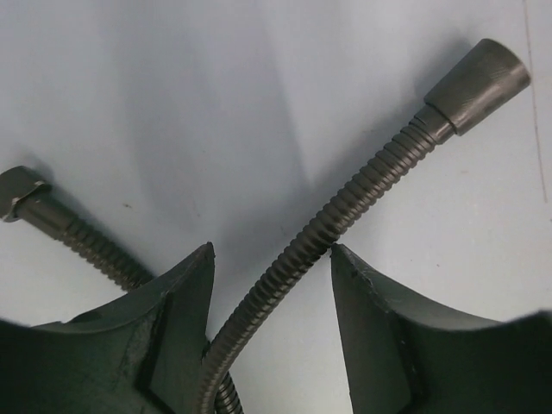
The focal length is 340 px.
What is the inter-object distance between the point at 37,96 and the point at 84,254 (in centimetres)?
7.1

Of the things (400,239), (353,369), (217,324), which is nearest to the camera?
(353,369)

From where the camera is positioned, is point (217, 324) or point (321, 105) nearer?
point (321, 105)

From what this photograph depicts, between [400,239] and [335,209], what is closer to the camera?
[335,209]

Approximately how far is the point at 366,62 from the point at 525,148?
72 millimetres

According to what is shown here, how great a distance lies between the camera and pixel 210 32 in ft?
0.42

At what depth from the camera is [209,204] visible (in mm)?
154

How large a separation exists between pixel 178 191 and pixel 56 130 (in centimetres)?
5.9

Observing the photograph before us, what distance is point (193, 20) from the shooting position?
12.6cm

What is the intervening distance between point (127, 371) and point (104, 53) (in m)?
0.12

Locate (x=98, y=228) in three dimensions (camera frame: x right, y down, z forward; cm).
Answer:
(-8.8, 0.9, 16.4)

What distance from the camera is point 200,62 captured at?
131 millimetres

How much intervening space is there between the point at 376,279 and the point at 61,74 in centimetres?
14.6

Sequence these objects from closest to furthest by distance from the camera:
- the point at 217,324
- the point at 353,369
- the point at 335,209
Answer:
the point at 353,369 → the point at 335,209 → the point at 217,324

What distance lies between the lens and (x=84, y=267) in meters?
0.17

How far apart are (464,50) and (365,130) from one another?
44 millimetres

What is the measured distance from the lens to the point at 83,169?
153mm

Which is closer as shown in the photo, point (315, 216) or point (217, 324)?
point (315, 216)

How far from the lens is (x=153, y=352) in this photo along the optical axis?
0.248 feet

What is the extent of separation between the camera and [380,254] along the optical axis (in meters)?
0.15

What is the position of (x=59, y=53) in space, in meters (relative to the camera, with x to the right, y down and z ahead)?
(-0.089, -0.063, 0.135)

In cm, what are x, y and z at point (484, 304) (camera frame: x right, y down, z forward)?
(9.8, 4.5, 16.0)

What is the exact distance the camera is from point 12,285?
182 mm
